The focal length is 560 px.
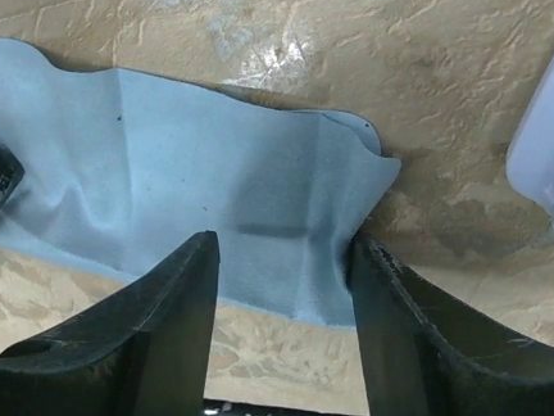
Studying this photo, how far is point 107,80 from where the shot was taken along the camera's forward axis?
0.15 meters

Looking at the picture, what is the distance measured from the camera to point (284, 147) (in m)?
0.14

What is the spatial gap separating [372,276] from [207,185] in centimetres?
5.9

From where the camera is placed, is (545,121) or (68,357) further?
(545,121)

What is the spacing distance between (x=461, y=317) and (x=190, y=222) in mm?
94

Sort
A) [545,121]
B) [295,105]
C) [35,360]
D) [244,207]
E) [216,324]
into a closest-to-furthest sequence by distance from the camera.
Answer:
[35,360]
[545,121]
[295,105]
[244,207]
[216,324]

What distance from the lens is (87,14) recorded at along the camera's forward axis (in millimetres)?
138

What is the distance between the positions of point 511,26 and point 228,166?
3.01 inches

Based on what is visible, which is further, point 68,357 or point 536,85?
point 536,85

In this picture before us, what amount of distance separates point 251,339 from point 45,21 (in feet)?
0.39

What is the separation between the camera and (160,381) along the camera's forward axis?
3.49 inches

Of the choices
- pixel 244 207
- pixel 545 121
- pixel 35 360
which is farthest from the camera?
pixel 244 207

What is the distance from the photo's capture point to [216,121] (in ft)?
0.47

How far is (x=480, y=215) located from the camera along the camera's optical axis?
0.439 feet

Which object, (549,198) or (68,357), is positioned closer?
(68,357)

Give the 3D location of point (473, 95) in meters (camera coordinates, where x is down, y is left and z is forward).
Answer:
(-0.024, -0.042, 0.117)

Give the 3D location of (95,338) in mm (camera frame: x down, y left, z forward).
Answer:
(18, 26, 80)

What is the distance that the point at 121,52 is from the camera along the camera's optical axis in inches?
5.56

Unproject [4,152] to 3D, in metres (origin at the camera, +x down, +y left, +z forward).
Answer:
(-0.017, 0.084, 0.172)

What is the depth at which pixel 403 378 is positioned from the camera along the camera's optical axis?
0.08 m

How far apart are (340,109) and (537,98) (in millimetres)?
43

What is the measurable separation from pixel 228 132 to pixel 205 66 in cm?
1.8

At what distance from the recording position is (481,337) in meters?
0.08
